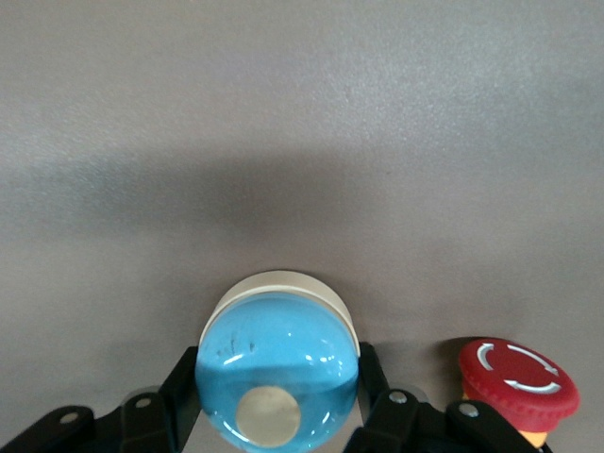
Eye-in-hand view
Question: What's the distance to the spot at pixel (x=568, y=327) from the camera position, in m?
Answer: approx. 0.149 m

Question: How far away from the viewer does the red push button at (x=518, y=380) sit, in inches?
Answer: approx. 5.0 in

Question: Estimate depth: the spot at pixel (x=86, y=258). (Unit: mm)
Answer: approx. 147 mm

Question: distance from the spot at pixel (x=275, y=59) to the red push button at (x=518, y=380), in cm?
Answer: approx. 14.2 cm

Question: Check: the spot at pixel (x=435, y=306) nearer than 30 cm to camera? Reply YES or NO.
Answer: YES

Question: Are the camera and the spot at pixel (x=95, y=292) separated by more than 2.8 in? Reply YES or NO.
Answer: YES

